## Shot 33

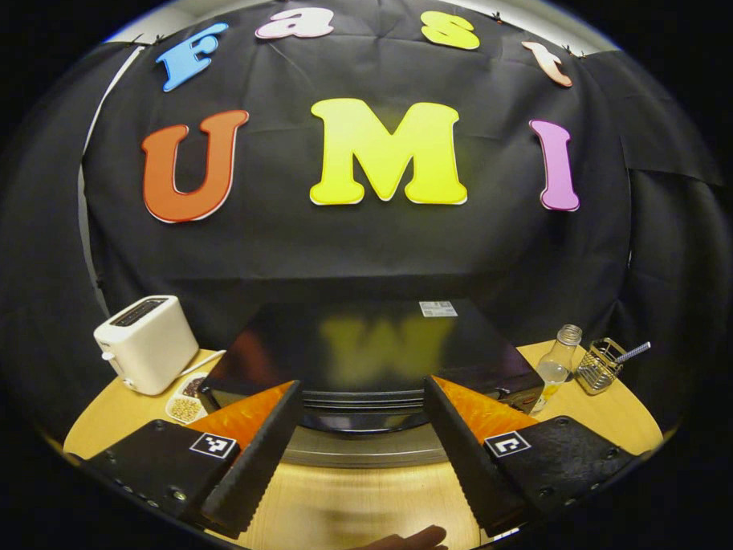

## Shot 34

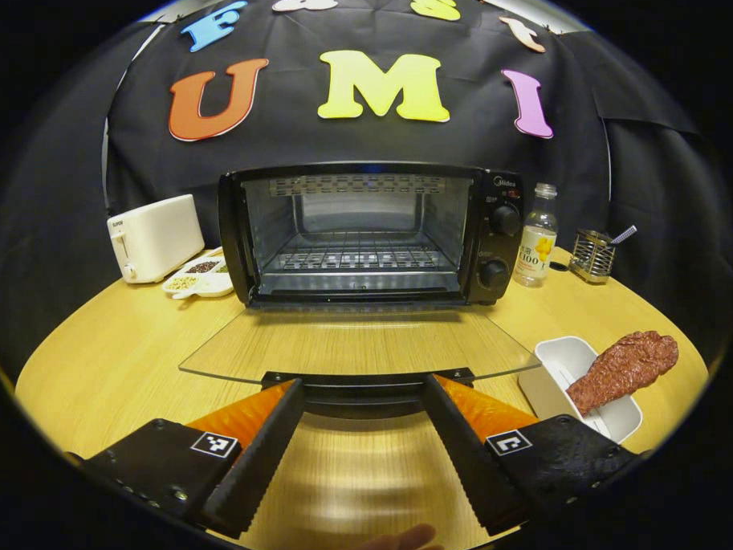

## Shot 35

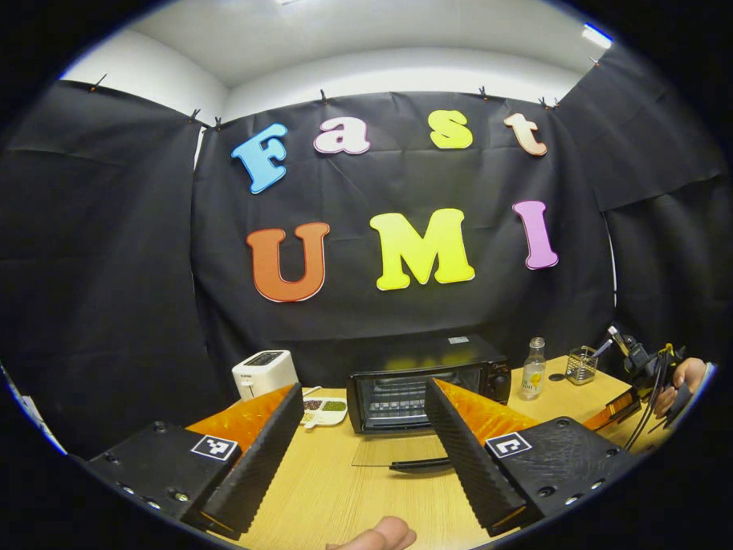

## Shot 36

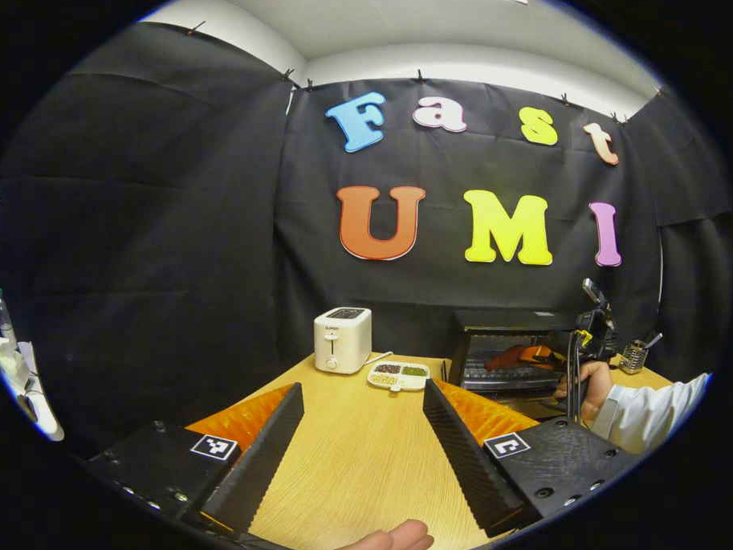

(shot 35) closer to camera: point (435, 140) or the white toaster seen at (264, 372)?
I'd say the white toaster seen at (264, 372).
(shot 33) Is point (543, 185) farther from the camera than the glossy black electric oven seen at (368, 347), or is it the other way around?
Point (543, 185) is further.
